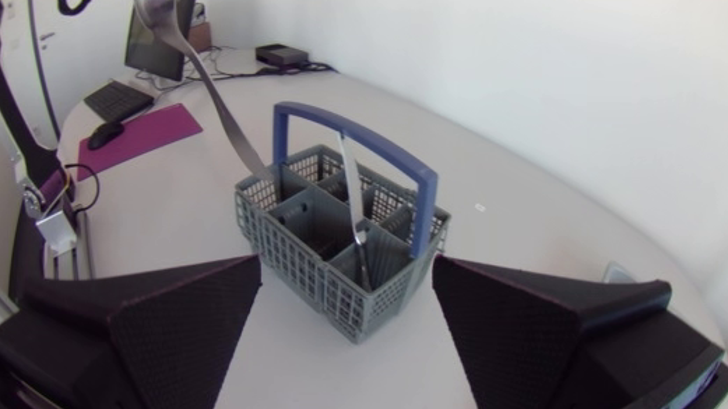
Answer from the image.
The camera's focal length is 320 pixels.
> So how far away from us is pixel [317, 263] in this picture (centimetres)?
29.7
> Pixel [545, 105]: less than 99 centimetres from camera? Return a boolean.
True
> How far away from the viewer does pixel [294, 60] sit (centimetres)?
108.3
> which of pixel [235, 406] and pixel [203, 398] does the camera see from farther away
pixel [235, 406]
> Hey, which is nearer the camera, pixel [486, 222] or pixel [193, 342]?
pixel [193, 342]
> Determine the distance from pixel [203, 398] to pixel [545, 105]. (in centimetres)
78.1
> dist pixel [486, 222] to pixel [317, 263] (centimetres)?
34.8
